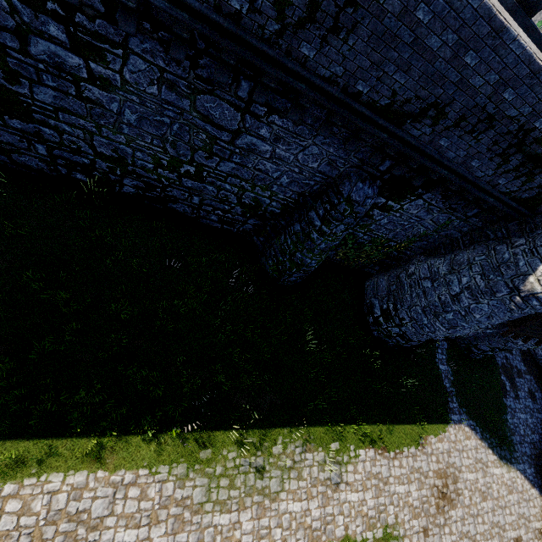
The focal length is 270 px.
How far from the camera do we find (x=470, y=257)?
11438 millimetres

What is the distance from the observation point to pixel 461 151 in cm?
764

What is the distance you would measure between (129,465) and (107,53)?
11.0m

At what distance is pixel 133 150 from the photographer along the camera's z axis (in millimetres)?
8664

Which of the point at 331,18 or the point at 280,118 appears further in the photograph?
the point at 280,118

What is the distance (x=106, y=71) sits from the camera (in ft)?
21.3

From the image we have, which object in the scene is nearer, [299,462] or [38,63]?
[38,63]

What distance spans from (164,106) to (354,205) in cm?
656

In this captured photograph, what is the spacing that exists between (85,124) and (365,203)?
29.6 feet

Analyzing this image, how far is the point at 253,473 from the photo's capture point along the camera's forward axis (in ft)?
31.6

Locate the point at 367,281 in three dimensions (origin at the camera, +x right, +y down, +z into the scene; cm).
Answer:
(575, 63, 1606)

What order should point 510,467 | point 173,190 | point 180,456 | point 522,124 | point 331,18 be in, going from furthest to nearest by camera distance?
point 510,467
point 173,190
point 180,456
point 522,124
point 331,18

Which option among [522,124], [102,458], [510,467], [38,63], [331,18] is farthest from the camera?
[510,467]

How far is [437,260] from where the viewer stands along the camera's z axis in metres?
12.7

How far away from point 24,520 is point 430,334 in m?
15.6

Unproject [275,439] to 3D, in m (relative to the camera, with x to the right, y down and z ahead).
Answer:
(0.18, 6.49, 10.41)

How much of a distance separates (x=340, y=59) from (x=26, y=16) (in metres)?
6.53

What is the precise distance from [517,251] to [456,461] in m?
11.6

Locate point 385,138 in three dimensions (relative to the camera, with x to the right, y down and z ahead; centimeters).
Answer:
(315, -364, 743)

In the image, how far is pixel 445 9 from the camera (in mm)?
4855

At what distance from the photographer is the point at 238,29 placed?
205 inches

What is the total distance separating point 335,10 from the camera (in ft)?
16.1
